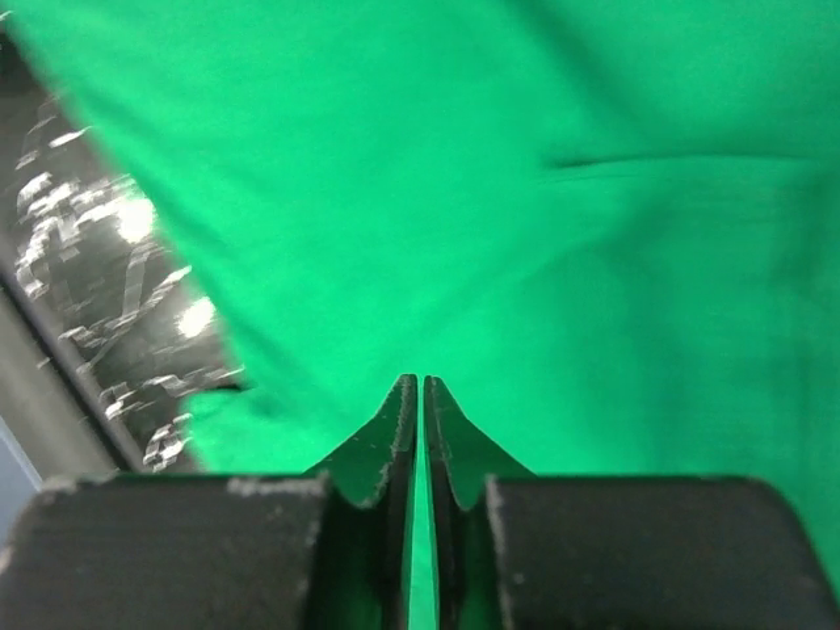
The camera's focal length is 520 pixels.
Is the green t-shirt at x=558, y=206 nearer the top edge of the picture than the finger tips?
Yes.

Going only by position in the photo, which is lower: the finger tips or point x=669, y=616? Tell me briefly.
Point x=669, y=616 is lower in the photo.

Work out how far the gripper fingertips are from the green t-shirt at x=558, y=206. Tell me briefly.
7.7 centimetres from the fingertips.

